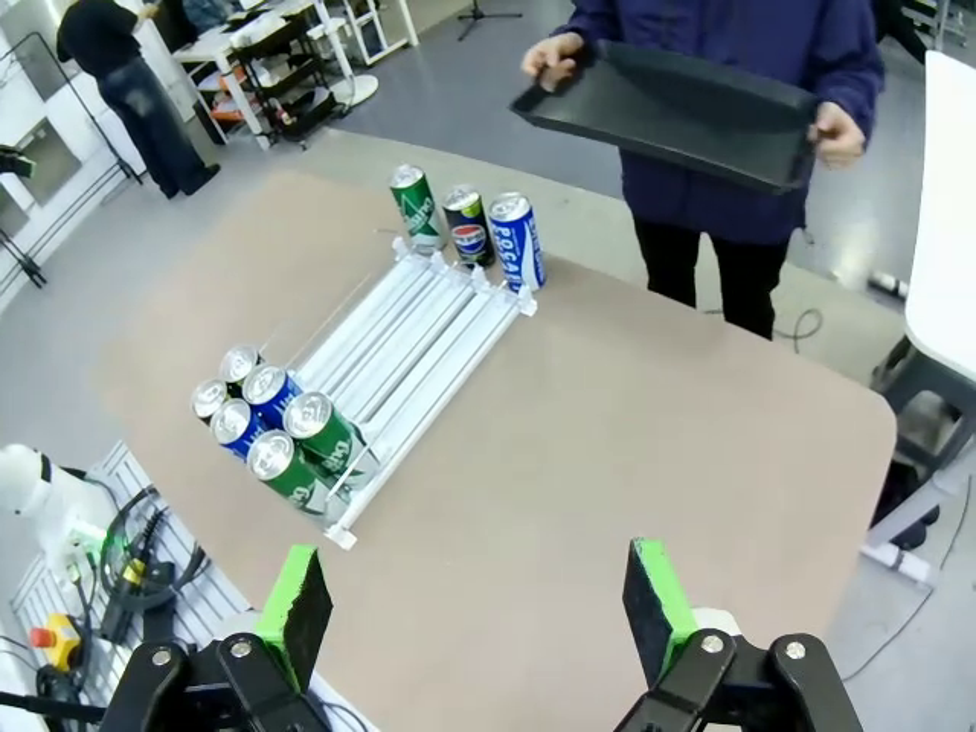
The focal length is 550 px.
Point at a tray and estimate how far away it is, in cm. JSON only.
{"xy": [699, 115], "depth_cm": 58.0}
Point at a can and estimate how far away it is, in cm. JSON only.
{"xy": [510, 212], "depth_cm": 62.2}
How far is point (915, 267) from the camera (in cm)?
62.2
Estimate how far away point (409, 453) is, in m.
0.627
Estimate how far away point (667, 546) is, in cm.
51.1
